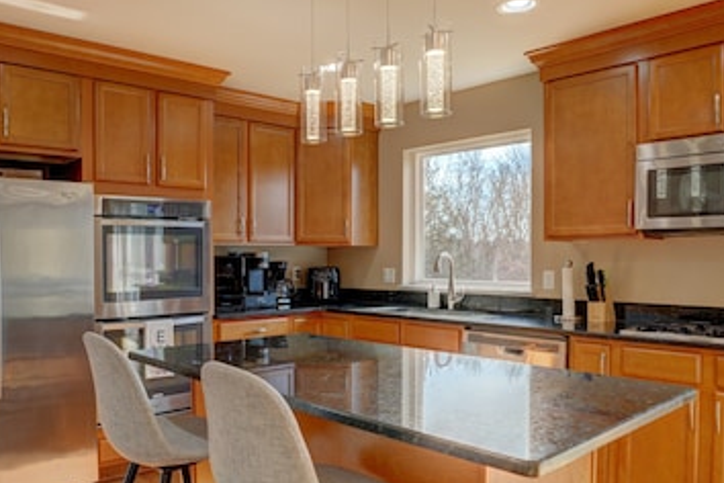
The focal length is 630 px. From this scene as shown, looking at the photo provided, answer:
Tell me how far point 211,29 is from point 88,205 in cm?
107

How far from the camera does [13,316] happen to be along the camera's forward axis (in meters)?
2.77

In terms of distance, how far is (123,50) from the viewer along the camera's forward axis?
10.9 feet

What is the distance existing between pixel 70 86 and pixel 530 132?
2702 mm

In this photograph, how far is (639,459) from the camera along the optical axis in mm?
3027

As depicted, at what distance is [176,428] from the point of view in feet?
6.68

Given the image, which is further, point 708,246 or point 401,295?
point 401,295

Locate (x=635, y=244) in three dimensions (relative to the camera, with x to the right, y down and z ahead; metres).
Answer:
(1.44, 0.03, 3.63)

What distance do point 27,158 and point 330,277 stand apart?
8.28 feet

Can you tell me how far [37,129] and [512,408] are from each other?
8.90ft

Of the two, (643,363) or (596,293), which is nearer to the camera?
(643,363)

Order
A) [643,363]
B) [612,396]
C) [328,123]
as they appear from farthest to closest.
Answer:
[328,123], [643,363], [612,396]

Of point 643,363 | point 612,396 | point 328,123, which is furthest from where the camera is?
point 328,123

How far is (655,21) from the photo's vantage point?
3.19 metres

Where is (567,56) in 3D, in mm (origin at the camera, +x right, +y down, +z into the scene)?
(1048, -961, 3527)

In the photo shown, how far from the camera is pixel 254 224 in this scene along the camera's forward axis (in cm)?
442

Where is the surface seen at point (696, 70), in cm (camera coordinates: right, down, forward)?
(150, -77, 316)

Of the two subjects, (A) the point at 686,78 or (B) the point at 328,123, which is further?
(B) the point at 328,123

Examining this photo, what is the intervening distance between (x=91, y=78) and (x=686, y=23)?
291 cm

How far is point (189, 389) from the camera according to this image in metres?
3.58

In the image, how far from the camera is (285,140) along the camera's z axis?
4670 millimetres

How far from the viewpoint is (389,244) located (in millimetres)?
4884

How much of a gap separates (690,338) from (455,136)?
2.06 meters
